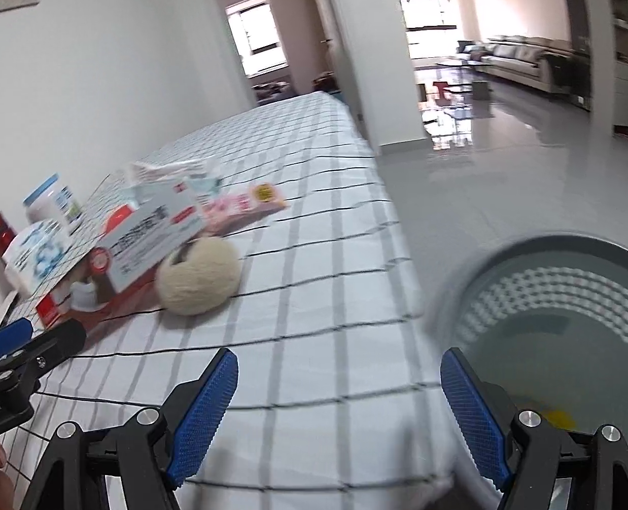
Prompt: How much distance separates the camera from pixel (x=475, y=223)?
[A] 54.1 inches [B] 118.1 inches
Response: [A] 54.1 inches

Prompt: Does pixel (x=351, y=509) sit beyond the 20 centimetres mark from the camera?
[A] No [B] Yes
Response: [A] No

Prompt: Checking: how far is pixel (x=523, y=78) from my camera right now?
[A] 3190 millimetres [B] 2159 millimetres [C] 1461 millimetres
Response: [A] 3190 millimetres

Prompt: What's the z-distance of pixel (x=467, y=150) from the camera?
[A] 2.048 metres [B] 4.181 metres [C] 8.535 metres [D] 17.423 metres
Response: [A] 2.048 metres

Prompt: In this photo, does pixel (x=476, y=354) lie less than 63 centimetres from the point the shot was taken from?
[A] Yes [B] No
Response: [A] Yes

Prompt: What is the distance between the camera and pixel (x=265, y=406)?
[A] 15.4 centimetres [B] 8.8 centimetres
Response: [A] 15.4 centimetres

